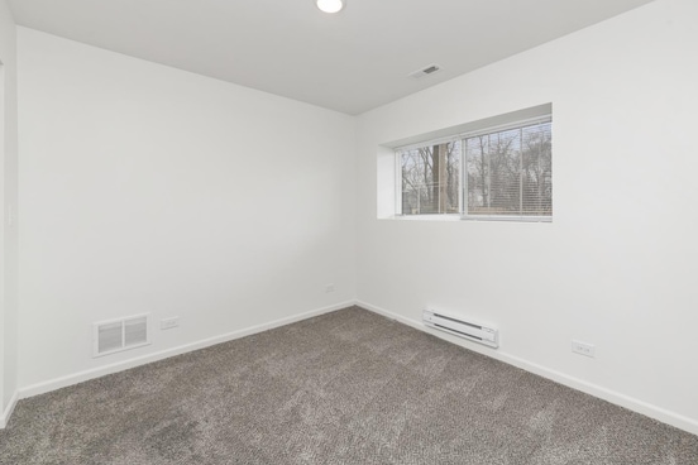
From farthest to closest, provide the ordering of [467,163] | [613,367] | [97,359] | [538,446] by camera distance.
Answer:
[467,163] > [97,359] > [613,367] > [538,446]

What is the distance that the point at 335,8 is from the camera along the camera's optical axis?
1905 mm

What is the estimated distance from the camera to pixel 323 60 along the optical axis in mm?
2610

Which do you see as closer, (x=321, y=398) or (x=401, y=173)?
(x=321, y=398)

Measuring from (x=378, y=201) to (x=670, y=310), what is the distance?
2.67m

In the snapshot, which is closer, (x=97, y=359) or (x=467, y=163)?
(x=97, y=359)

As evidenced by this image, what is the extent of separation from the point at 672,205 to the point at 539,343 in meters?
1.27

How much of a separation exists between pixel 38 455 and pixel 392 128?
3.65 meters

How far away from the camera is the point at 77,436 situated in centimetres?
192

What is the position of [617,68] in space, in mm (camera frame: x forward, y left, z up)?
(1979, -1726, 1052)

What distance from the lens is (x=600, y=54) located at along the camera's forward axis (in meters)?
2.04

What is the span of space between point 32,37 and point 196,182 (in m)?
1.39

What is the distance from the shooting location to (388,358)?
9.24ft

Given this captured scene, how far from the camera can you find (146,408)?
7.11ft

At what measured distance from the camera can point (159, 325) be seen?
9.31 ft

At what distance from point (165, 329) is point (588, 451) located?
3079 millimetres

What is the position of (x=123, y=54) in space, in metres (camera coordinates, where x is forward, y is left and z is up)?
(2.55, 1.78, 1.41)

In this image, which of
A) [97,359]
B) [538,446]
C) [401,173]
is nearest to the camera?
[538,446]

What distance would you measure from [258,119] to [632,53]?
3.04 meters

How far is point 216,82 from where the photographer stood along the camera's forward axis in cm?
302

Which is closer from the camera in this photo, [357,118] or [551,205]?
[551,205]

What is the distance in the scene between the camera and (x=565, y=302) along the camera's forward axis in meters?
2.31

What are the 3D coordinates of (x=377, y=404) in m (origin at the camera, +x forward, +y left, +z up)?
(2.18, -0.19, -1.13)
